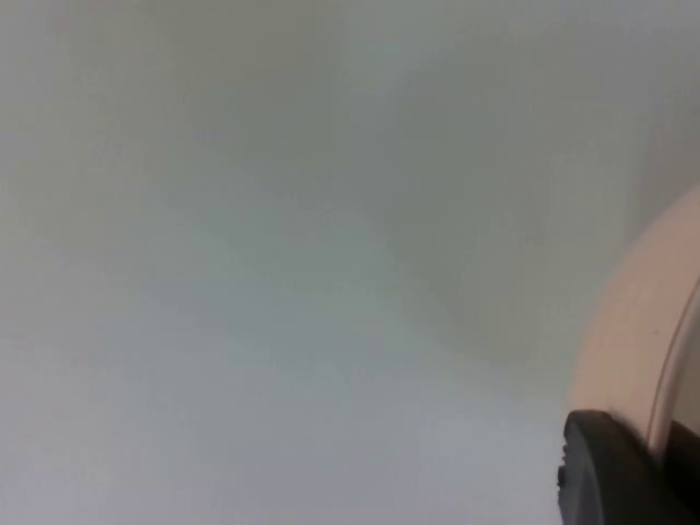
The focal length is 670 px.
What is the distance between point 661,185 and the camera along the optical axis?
0.24 metres

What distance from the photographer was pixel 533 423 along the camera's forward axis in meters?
0.25

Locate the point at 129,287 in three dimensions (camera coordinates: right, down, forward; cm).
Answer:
(-8.1, 0.5, 24.4)

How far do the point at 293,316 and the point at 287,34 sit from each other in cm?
9.9

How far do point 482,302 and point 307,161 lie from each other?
8.1cm

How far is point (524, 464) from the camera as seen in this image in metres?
0.26

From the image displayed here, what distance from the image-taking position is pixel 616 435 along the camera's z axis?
105 millimetres

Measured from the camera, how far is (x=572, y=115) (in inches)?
9.28

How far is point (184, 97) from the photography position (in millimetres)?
236

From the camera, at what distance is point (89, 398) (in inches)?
9.81

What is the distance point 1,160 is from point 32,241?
0.098 feet

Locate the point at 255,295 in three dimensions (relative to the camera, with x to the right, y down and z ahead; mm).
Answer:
(-36, 8, 245)

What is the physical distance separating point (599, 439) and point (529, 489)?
165 millimetres

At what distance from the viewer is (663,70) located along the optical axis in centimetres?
23.3

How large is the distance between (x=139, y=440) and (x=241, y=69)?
0.460 feet

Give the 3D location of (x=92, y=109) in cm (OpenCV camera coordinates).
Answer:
(-9.2, -5.8, 23.7)

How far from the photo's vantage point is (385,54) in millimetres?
234

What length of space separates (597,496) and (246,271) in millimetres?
171
